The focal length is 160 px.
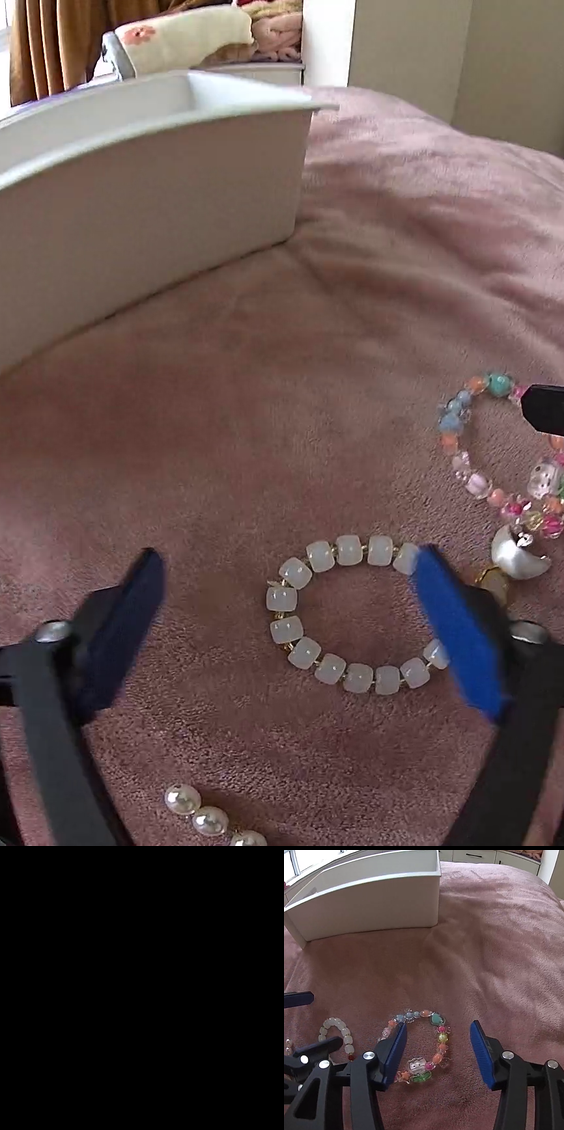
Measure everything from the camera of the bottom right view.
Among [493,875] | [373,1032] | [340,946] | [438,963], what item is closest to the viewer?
[373,1032]

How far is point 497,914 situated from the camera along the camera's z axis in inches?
7.58

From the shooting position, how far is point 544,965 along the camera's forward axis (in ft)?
0.423

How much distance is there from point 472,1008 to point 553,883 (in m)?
1.092

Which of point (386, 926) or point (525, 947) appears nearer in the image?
point (525, 947)

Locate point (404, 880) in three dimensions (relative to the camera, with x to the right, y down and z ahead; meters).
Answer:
(-0.028, -0.133, 0.158)

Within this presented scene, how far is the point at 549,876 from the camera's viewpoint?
0.551m

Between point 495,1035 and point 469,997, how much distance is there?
0.049 metres

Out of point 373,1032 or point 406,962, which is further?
point 406,962

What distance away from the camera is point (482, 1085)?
0.368 feet

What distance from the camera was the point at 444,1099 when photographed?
0.381 ft

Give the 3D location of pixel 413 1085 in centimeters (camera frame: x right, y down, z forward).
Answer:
(-1.2, 9.0, 12.8)

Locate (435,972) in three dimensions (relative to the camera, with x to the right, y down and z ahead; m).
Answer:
(0.014, -0.020, 0.185)

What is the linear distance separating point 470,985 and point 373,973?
0.120 meters

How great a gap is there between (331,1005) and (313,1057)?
0.289 ft

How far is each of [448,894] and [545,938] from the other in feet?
0.679

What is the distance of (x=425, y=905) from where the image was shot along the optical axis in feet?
0.661

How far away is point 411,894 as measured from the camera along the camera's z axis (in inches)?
7.12

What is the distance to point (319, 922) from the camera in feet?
0.709

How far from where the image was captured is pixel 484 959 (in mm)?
171

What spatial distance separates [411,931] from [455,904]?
0.304 ft

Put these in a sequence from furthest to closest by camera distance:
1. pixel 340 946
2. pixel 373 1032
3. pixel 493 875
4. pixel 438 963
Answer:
pixel 493 875, pixel 340 946, pixel 438 963, pixel 373 1032
